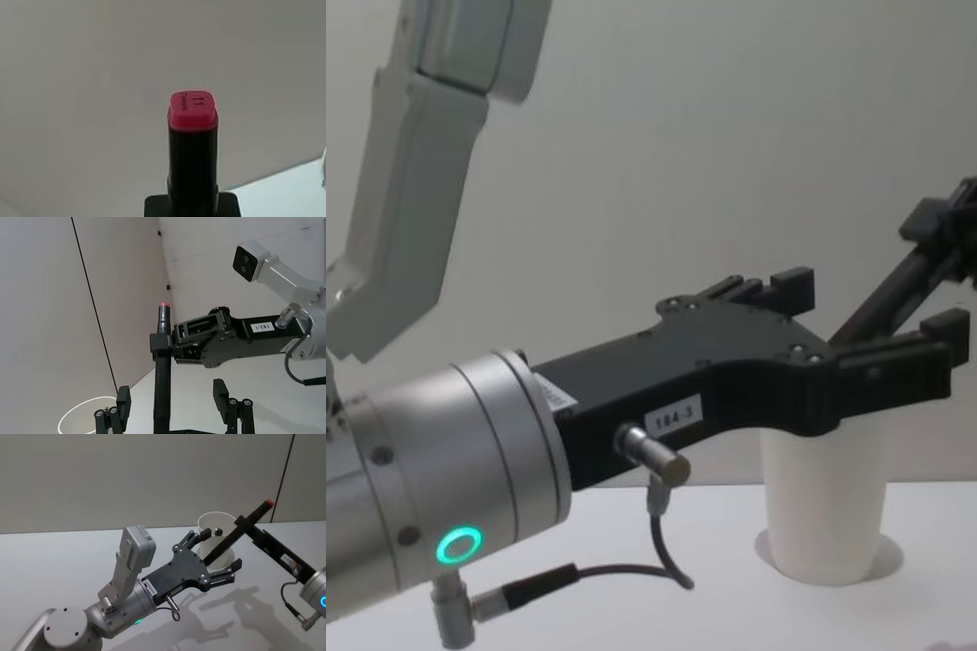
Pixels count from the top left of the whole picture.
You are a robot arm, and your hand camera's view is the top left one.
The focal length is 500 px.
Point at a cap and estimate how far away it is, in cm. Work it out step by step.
Location: (193, 113)
Edges: (168, 110), (216, 110)
Span in the image = 216 − 168 = 48 px
Actual span ≈ 1.4 cm
Depth = focal length × actual span / span in the image = 500 × 1.4 / 48 = 14.6 cm
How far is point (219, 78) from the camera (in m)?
0.496
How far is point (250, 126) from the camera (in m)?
0.528
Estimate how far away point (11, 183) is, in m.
0.846
